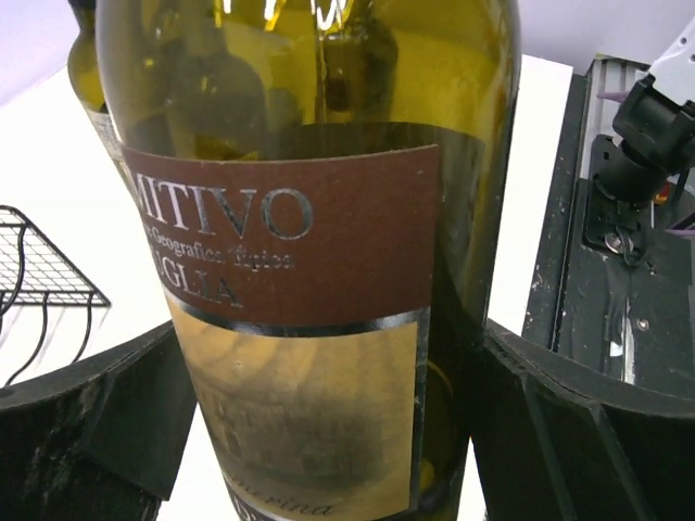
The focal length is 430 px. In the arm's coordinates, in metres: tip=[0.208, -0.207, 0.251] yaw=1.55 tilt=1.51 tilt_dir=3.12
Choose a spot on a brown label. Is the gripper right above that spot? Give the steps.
Brown label: at (310, 243)
Where the gripper would land: (340, 462)
Error right in the picture ≈ -0.001 m
Error up in the picture ≈ -0.032 m, ignoring height (the point only appears above the landing spot because of the viewpoint)
Picture right, in the arm's axes = (cos(yaw), sin(yaw)) = (cos(1.55), sin(1.55)) = (0.021, 1.000)
Picture up, in the arm's axes = (-sin(yaw), cos(yaw)) = (-1.000, 0.021)
Move = error right · picture right + error up · picture up = -0.001 · (0.021, 1.000) + (-0.032) · (-1.000, 0.021) = (0.032, -0.002) m
Goal = tip + move = (0.208, -0.207) + (0.032, -0.002) = (0.240, -0.209) m
Length of the move = √(0.032² + (-0.002)²) = 0.032 m
Lined up (within 0.02 m)? 0.032 ≥ 0.02, so no
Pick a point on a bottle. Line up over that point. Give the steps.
Bottle: at (317, 143)
Where the gripper would land: (340, 462)
Error right in the picture ≈ 0.000 m
Error up in the picture ≈ -0.024 m, ignoring height (the point only appears above the landing spot because of the viewpoint)
Picture right, in the arm's axes = (cos(yaw), sin(yaw)) = (cos(1.55), sin(1.55)) = (0.021, 1.000)
Picture up, in the arm's axes = (-sin(yaw), cos(yaw)) = (-1.000, 0.021)
Move = error right · picture right + error up · picture up = 0.000 · (0.021, 1.000) + (-0.024) · (-1.000, 0.021) = (0.024, -0.001) m
Goal = tip + move = (0.208, -0.207) + (0.024, -0.001) = (0.232, -0.208) m
Length of the move = √(0.024² + (-0.001)²) = 0.024 m
Lined up before the move (within 0.02 m)? 0.024 ≥ 0.02, so no
